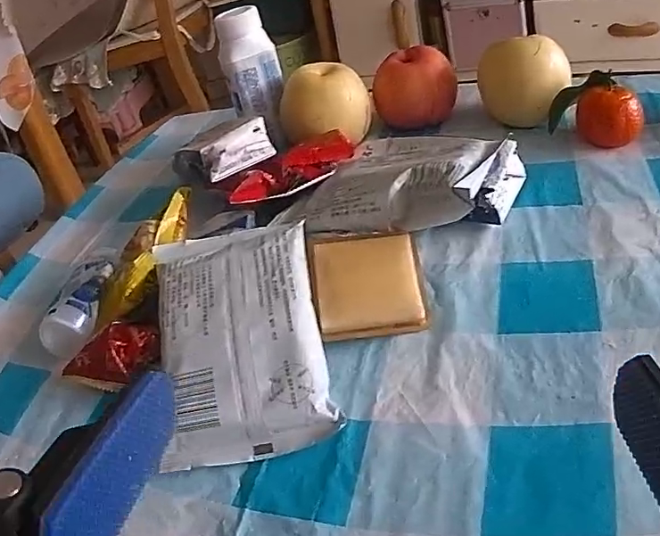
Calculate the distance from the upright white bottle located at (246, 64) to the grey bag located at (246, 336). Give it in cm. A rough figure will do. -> 27cm
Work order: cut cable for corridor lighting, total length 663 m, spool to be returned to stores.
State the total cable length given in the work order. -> The total cable length is 663 m.
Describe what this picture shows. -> A gripper reaches over a table with a blue and white checked cloth, where fruit, bottles, snack packets and a square tan item are laid out.
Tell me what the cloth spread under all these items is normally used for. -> Covering and protecting a table.
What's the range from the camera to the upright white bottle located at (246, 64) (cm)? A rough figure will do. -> 45cm
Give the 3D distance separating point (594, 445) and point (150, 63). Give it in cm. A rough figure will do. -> 211cm
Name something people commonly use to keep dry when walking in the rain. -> People commonly use an umbrella to keep dry in the rain.
